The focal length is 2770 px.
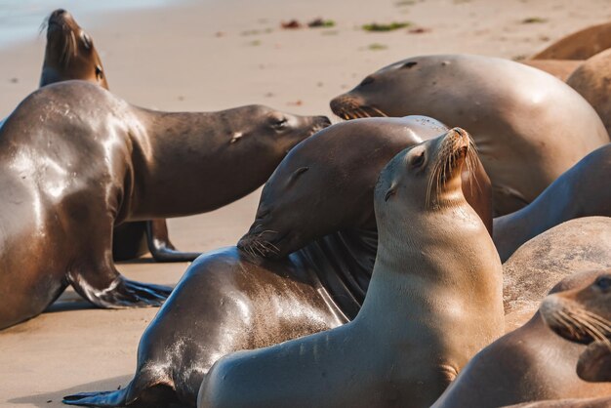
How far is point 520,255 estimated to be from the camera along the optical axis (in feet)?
33.9

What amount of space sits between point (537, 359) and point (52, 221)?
677cm

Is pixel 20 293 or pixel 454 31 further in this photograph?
pixel 454 31

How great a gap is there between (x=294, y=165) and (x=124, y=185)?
12.1 ft

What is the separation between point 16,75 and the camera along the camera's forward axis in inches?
1200

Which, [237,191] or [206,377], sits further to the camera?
[237,191]

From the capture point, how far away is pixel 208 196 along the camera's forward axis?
49.2ft

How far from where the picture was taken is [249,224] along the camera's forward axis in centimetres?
1634

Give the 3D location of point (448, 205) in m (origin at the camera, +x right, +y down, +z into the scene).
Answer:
(0.45, 0.00, 8.78)

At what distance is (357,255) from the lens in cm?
1070

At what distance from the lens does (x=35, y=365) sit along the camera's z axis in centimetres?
1125

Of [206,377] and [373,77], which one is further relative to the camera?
[373,77]

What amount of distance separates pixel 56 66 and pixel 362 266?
25.0ft

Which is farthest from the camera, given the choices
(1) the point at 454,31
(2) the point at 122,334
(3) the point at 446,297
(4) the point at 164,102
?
(1) the point at 454,31

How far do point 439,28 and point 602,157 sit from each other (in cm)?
2109

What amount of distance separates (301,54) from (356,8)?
9684 millimetres

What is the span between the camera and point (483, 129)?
14.5m

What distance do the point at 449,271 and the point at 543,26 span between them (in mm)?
23838

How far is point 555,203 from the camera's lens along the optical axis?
1208 centimetres

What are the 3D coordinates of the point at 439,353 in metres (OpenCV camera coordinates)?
(0.40, 0.44, 8.16)

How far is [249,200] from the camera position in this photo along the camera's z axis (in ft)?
57.7

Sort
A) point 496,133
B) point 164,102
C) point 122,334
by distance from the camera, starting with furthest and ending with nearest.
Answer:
point 164,102
point 496,133
point 122,334

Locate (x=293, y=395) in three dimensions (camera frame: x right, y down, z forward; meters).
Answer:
(-0.04, 0.58, 8.37)
